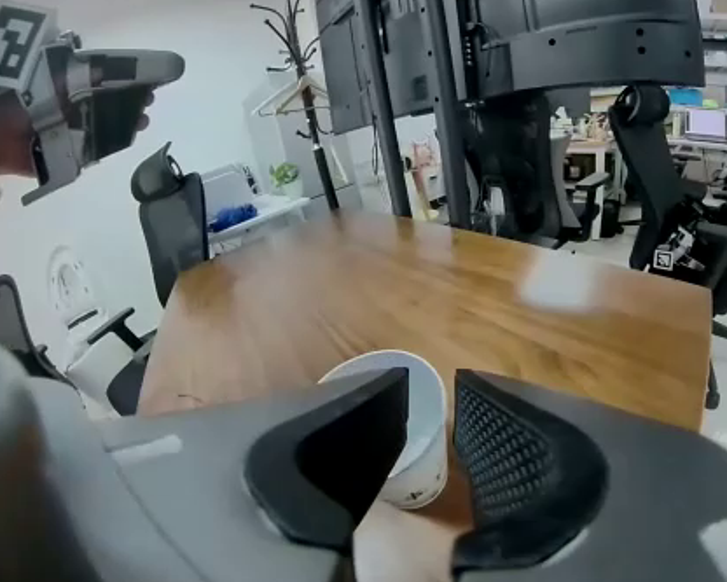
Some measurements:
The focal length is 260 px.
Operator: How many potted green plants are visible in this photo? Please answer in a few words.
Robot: One potted plant
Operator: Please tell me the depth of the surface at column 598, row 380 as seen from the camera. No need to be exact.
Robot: Approximately 151 mm.
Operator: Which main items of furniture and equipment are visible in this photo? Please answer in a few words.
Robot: Desks, office chairs, a coat stand, screens
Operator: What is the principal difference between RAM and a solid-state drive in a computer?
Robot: RAM holds data temporarily while the computer is powered, whereas a solid-state drive retains data after the power is switched off.
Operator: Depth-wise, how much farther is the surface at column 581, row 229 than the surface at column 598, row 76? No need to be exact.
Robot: Approximately 593 mm.
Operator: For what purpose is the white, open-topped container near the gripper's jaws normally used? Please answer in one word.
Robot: Drinking
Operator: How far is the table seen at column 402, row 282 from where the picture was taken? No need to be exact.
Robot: Approximately 371 mm.
